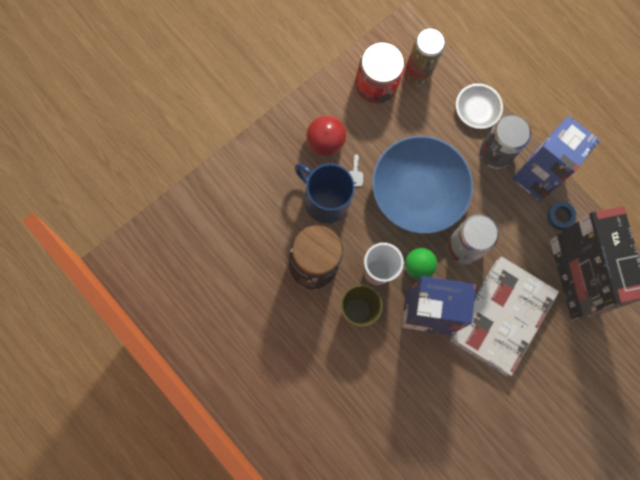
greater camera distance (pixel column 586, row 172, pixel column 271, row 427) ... pixel column 586, row 172
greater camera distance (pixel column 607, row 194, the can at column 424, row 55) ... pixel column 607, row 194
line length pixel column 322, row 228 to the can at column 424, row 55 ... 0.37 m
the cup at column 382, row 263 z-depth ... 1.63 m
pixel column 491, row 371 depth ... 1.60 m
